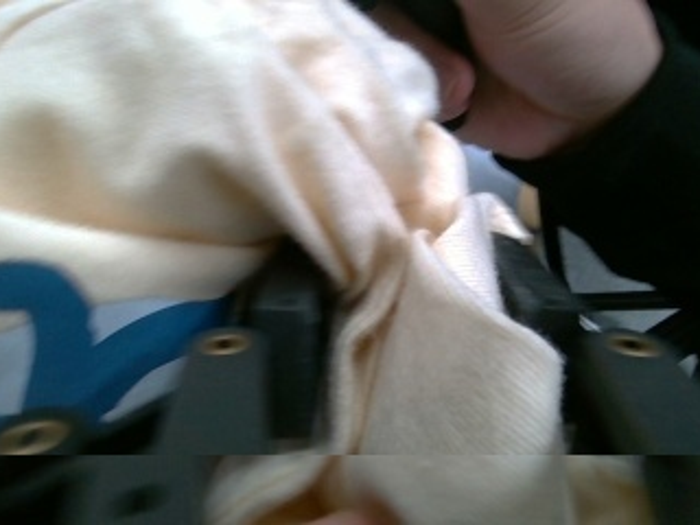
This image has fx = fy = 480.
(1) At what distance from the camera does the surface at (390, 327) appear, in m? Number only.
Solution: 0.087
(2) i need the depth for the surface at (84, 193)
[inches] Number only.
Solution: 3.6
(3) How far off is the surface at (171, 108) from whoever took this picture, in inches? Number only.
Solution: 3.5
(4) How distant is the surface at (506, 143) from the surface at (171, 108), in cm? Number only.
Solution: 13.8
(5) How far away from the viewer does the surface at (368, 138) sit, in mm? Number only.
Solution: 95
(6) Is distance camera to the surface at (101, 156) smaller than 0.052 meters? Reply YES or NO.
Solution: NO.
